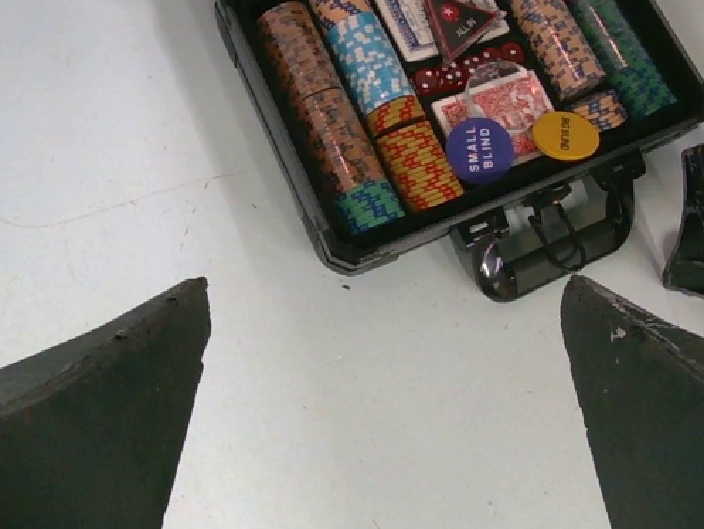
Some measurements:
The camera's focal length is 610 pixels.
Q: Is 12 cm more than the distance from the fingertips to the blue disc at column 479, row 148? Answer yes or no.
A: no
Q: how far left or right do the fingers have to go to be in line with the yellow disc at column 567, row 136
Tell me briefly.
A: Roughly 12.8 cm to the right.
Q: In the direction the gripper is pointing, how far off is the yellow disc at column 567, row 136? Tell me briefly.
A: 24.1 cm forward.
